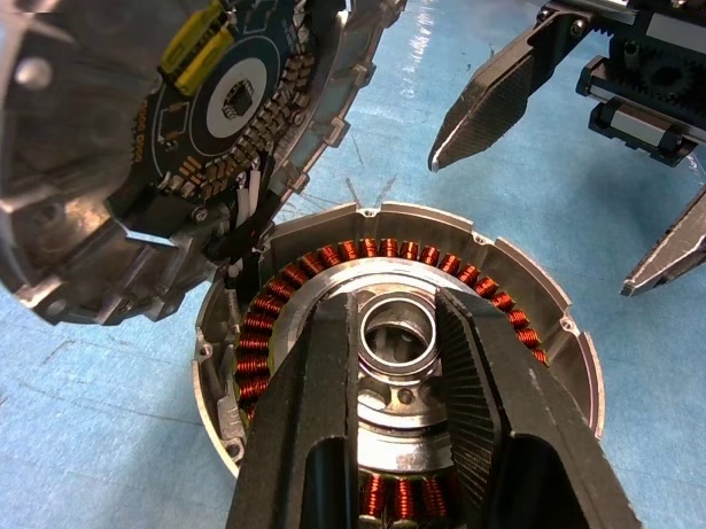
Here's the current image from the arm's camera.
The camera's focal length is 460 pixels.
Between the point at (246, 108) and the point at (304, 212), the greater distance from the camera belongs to the point at (304, 212).
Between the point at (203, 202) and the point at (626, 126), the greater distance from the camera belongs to the point at (626, 126).
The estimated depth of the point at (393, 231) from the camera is thirteen centimetres.
